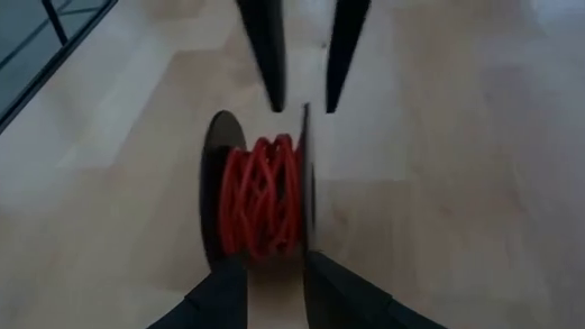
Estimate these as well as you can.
**Question:** What's the distance from my viewpoint to the dark round disc at (226, 135)? No need to be exact.
**Answer:** 141 millimetres

**Question:** In the wrist cam, what up/down offset separates the end effector's pointing axis from the dark round disc at (226, 135)? No need to be exact.
**Answer:** up: 31 millimetres

**Question:** Looking down from my wrist, is the dark round disc at (226, 135) off to my left? (Y/N)
**Answer:** Y

